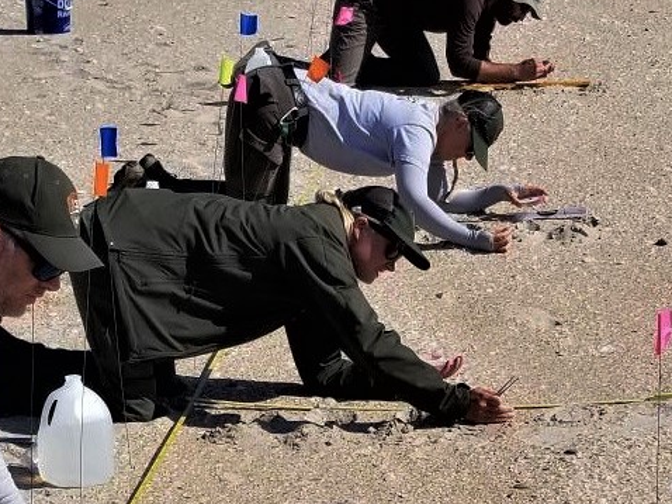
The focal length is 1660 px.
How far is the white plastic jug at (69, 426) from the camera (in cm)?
493.0
